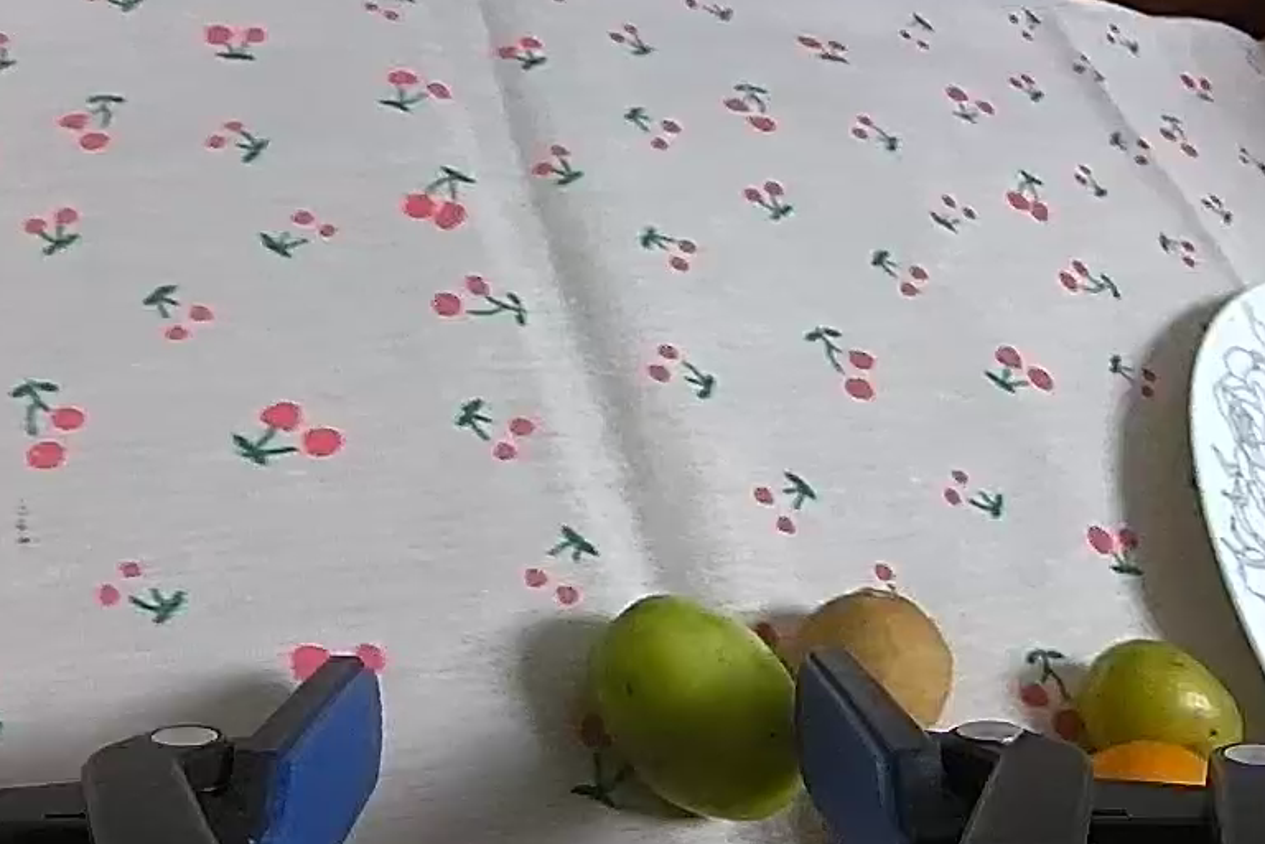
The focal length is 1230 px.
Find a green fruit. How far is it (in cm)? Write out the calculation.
Pixel: (689, 684)
Endpoints: (688, 600), (699, 813)
Apparent size = √((699 − 688)² + (813 − 600)²) = 213 px
Physical size ≈ 3.0 cm
Depth = focal length × physical size ÷ apparent size = 1230 × 3.0 ÷ 213 = 17.3 cm
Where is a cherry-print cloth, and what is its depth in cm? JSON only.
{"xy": [12, 356], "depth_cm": 19.9}
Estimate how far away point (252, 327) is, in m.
0.216
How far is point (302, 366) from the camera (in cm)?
21.3
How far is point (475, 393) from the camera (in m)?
0.218
